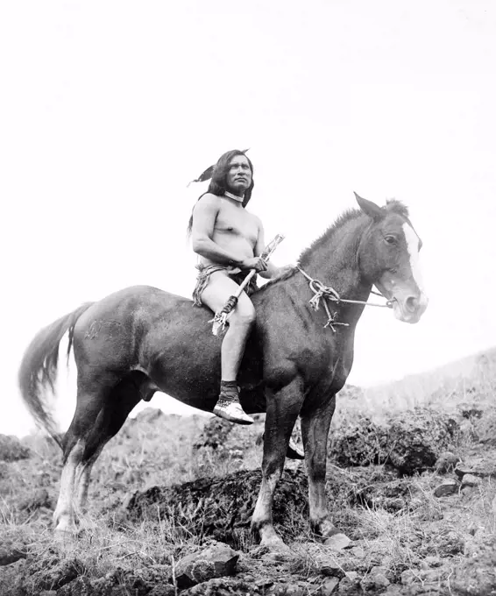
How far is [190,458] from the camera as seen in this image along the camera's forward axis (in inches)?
347

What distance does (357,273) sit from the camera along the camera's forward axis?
226 inches

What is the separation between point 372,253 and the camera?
5594mm

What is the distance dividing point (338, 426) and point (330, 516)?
286 cm

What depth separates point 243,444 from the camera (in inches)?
337

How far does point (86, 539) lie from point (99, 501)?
292cm

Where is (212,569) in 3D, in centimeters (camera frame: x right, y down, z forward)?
(-23, 173, 435)

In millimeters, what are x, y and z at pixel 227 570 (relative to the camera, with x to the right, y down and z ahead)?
(-133, 1762, 4406)

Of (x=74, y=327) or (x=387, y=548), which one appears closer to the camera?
(x=387, y=548)

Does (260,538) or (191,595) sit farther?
(260,538)

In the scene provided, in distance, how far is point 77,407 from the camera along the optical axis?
635 cm

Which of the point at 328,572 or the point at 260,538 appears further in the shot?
the point at 260,538

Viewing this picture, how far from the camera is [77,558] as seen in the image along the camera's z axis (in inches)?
187

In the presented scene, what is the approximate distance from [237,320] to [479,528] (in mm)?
2353

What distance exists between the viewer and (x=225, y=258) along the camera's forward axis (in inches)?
234

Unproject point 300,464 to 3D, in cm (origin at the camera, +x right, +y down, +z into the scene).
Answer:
(58, 185, 754)

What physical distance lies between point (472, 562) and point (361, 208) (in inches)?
118

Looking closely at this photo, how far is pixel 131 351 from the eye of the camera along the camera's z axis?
630 cm

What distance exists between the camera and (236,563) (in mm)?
4539

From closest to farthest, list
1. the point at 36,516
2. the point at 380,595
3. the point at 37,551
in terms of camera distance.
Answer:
the point at 380,595
the point at 37,551
the point at 36,516

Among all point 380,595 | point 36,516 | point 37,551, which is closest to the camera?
point 380,595

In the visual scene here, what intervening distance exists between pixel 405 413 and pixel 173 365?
3445mm

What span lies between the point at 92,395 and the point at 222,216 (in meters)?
2.04
